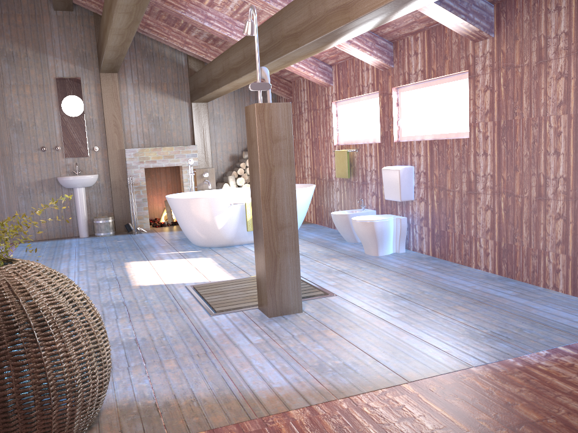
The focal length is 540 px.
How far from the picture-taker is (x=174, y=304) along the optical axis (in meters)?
4.26

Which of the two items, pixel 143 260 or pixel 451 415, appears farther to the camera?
pixel 143 260

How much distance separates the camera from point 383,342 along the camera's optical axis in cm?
320

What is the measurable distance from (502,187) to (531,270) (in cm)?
71

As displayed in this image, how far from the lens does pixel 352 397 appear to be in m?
2.54

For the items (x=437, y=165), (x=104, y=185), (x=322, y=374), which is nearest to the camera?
(x=322, y=374)

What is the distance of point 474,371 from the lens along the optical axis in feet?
9.00

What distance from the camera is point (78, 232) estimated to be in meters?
8.40

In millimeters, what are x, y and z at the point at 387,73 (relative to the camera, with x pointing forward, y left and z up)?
(5943, -1074, 1562)

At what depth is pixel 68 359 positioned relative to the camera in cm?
211

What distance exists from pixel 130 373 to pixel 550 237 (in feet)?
10.1

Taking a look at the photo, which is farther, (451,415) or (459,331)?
(459,331)

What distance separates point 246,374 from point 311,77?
16.8ft

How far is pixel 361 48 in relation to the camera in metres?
5.67

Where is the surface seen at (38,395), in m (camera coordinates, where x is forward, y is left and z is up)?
(2.01, 0.93, -0.67)

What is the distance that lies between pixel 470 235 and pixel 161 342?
2.92 metres

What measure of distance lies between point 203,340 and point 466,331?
5.32 feet

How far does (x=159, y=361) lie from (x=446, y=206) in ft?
10.5

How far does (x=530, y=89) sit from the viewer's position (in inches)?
161

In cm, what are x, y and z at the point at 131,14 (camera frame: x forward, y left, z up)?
(496, 144, 185)

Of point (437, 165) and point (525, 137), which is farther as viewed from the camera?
point (437, 165)

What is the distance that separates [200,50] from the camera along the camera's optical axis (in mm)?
8113

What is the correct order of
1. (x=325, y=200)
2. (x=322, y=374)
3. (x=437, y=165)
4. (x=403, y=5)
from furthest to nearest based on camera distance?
1. (x=325, y=200)
2. (x=437, y=165)
3. (x=403, y=5)
4. (x=322, y=374)
